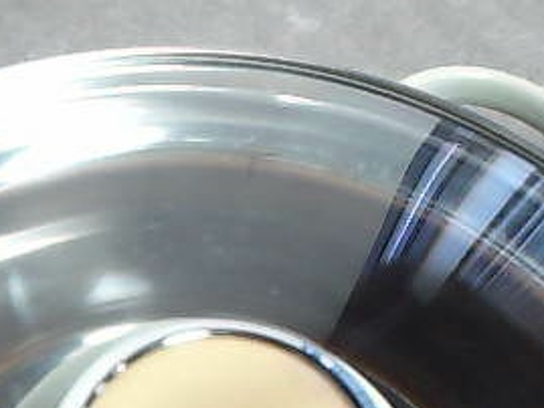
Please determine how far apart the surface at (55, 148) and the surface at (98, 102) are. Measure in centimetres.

Estimated: 1.5cm.

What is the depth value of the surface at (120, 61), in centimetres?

Depth: 21.7cm.

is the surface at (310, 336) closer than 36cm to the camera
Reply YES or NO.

YES

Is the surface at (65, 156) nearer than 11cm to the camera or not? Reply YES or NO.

NO

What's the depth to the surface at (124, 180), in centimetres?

21.5cm or so.

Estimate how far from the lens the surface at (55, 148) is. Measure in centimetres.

21.1cm from the camera.

